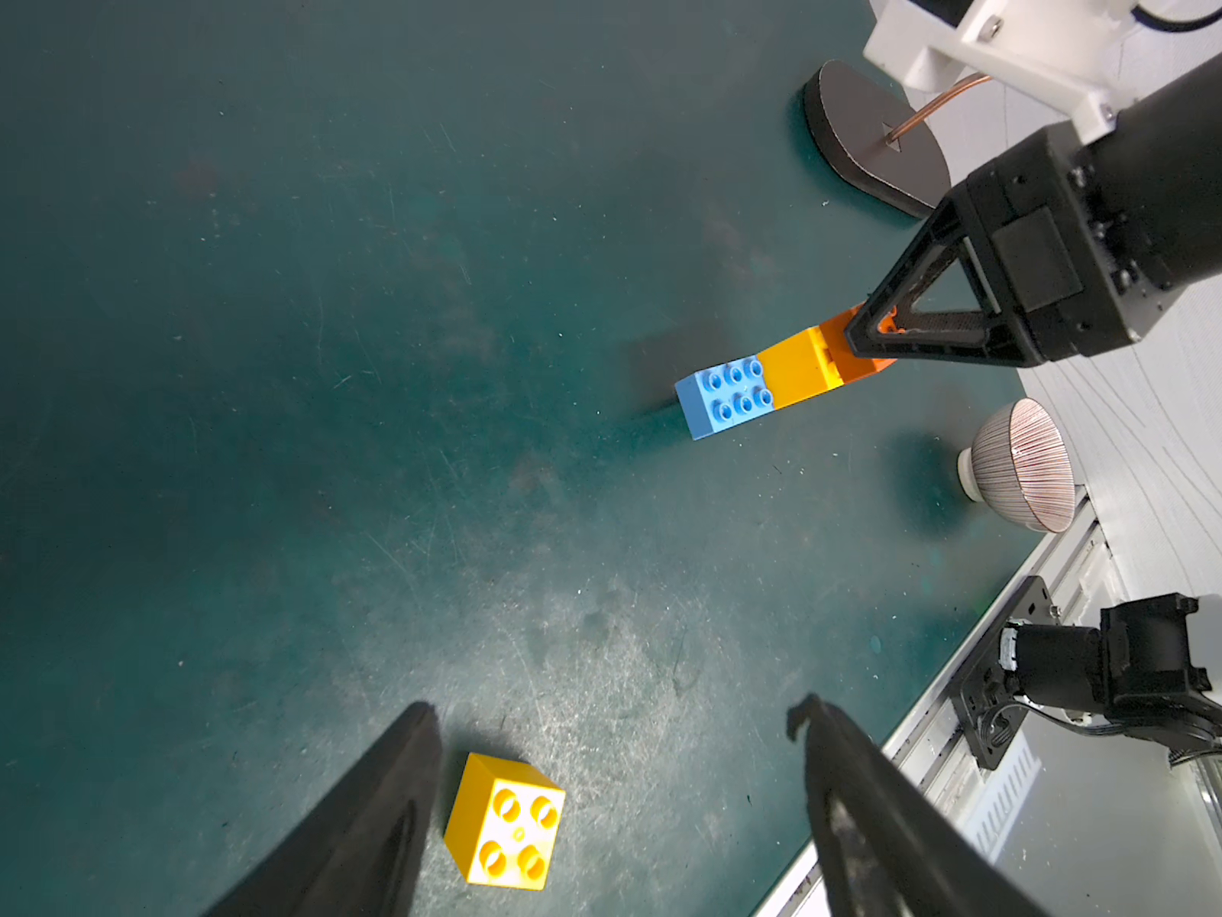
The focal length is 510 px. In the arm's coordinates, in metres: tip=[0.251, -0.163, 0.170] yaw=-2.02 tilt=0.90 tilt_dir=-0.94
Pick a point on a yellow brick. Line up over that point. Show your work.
Yellow brick: pixel (798, 364)
Where the gripper would land: (437, 666)
Gap right in the image ≈ 0.151 m
Gap up in the image ≈ 0.137 m
Image right, in the arm's axes = (cos(yaw), sin(yaw)) = (cos(-2.02), sin(-2.02)) = (-0.434, -0.901)
Image up, in the arm's axes = (-sin(yaw), cos(yaw)) = (0.901, -0.434)
Move = gap right · image right + gap up · image up = 0.151 · (-0.434, -0.901) + 0.137 · (0.901, -0.434) = (0.058, -0.196) m
New position = tip + move = (0.251, -0.163) + (0.058, -0.196) = (0.309, -0.359) m
Distance to move = √(0.058² + (-0.196)²) = 0.204 m
Lined up before the move (within 0.02 m)? 0.204 ≥ 0.02, so no
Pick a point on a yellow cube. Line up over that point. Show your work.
Yellow cube: pixel (508, 800)
Where the gripper would land: (437, 666)
Gap right in the image ≈ 0.021 m
Gap up in the image ≈ -0.042 m
Image right, in the arm's axes = (cos(yaw), sin(yaw)) = (cos(-2.02), sin(-2.02)) = (-0.434, -0.901)
Image up, in the arm's axes = (-sin(yaw), cos(yaw)) = (0.901, -0.434)
Move = gap right · image right + gap up · image up = 0.021 · (-0.434, -0.901) + (-0.042) · (0.901, -0.434) = (-0.047, -0.001) m
New position = tip + move = (0.251, -0.163) + (-0.047, -0.001) = (0.204, -0.164) m
Distance to move = √((-0.047)² + (-0.001)²) = 0.047 m
Lined up before the move (within 0.02 m)? 0.047 ≥ 0.02, so no
